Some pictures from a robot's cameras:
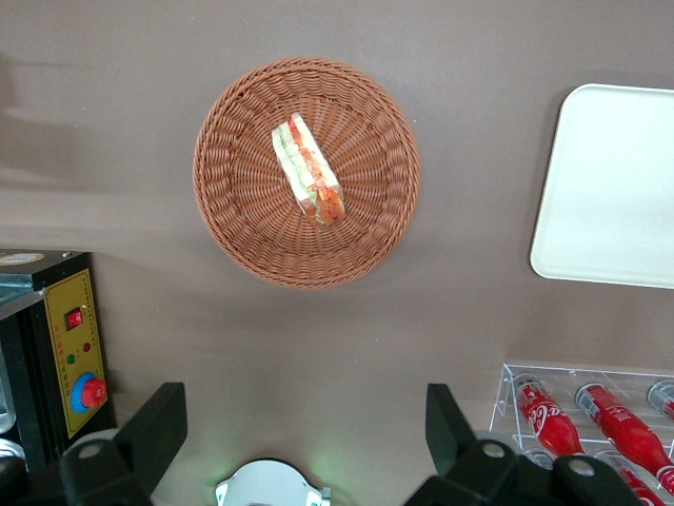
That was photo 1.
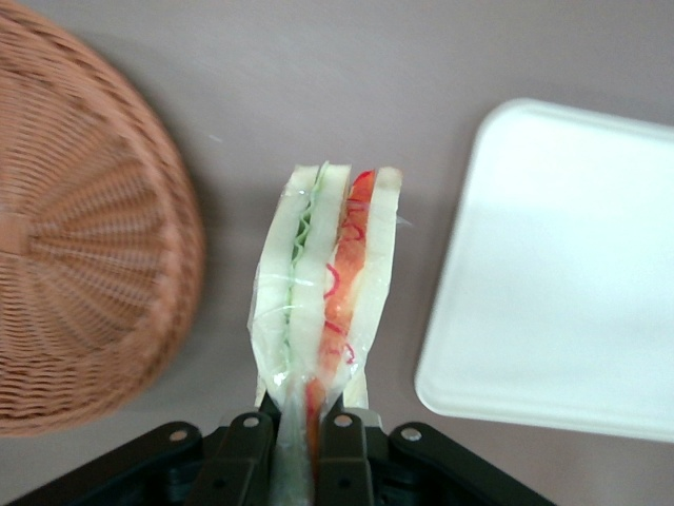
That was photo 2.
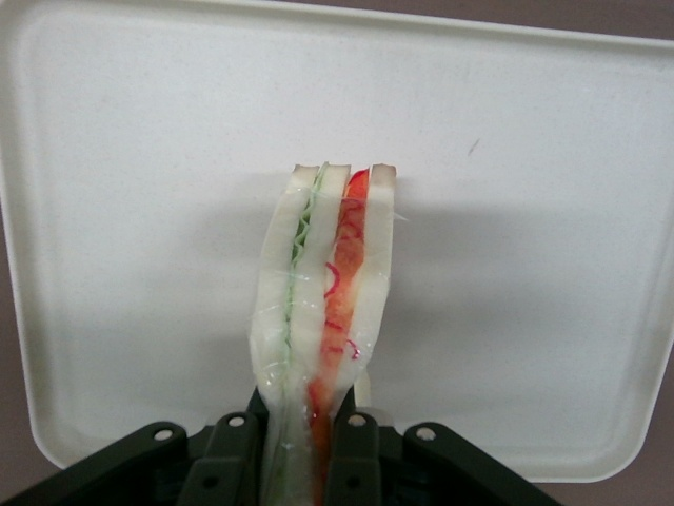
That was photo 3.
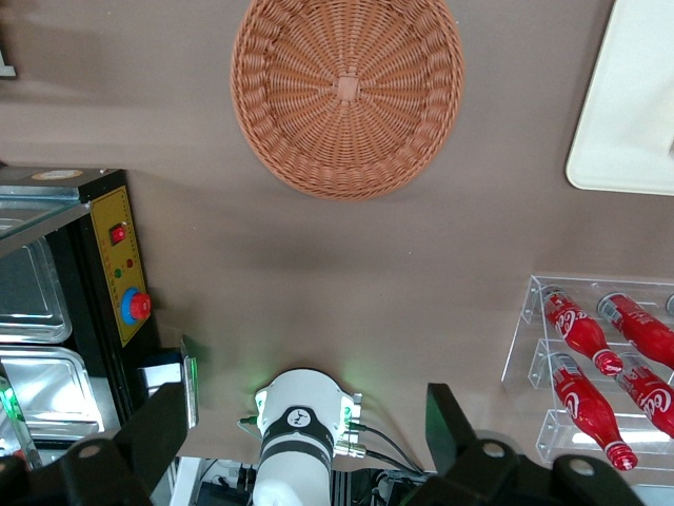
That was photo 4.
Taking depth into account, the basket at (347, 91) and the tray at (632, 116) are 15.7 inches apart.
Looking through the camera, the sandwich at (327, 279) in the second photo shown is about 5.4 inches away.
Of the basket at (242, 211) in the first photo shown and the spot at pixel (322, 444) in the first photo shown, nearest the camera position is the basket at (242, 211) in the first photo shown.
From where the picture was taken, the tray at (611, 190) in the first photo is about 22.3 inches away.
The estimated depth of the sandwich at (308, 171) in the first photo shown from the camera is 18.3 inches.
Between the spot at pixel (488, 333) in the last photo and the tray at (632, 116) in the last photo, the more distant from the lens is the spot at pixel (488, 333) in the last photo.
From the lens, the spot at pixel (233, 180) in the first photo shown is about 22.5 inches away.
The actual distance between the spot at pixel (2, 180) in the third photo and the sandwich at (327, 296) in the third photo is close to 7.6 inches.
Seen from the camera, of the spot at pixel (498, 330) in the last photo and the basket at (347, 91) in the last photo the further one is the spot at pixel (498, 330) in the last photo.
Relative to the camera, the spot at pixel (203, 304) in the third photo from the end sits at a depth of 13.1 inches.
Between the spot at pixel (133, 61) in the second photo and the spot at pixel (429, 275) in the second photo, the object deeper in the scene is the spot at pixel (429, 275) in the second photo.
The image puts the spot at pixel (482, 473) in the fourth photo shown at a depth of 3.8 inches.
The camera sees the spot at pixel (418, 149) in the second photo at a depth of 12.1 inches.
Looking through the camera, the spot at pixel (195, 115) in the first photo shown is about 22.1 inches away.
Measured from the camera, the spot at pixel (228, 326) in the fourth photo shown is 28.8 inches away.
